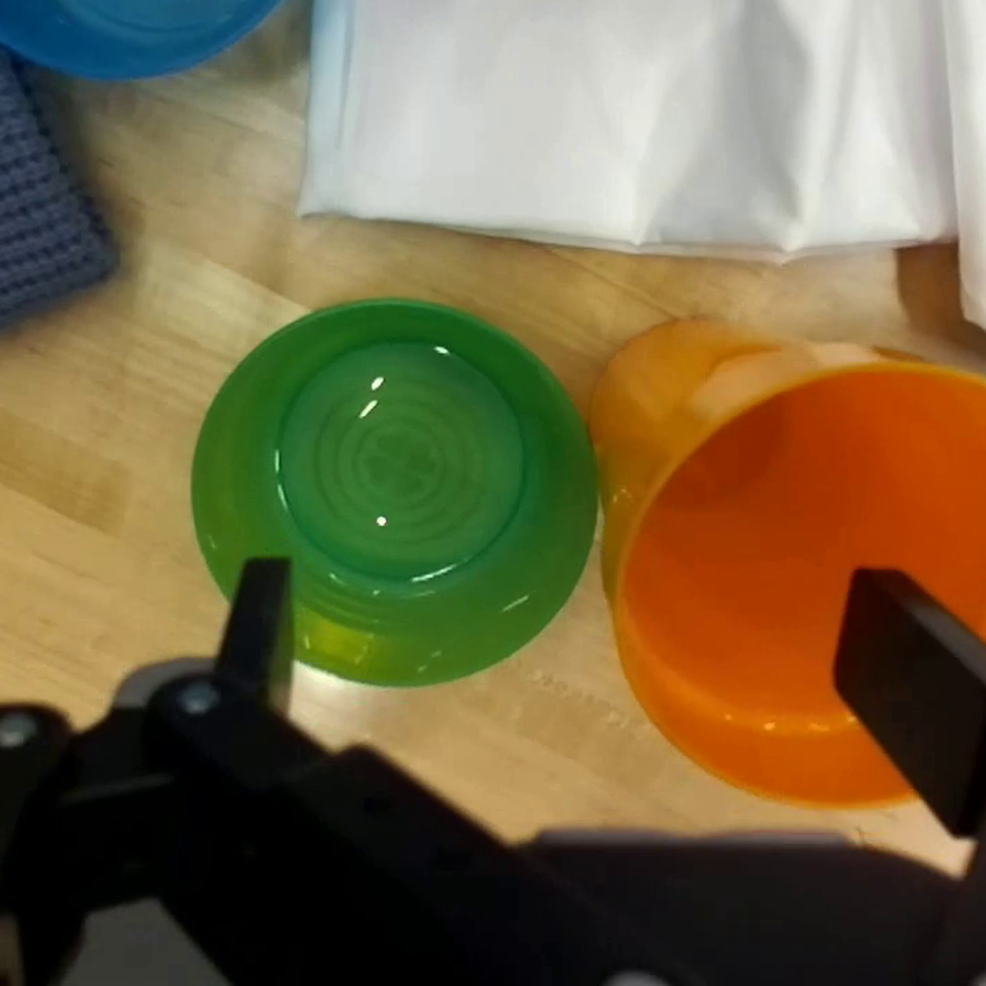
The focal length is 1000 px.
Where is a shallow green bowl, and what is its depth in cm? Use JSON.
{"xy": [400, 464], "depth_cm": 33.9}
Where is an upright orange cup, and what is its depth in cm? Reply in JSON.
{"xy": [811, 521], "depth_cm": 29.3}
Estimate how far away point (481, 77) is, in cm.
29.8
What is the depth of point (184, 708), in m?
0.110
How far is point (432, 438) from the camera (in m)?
0.335
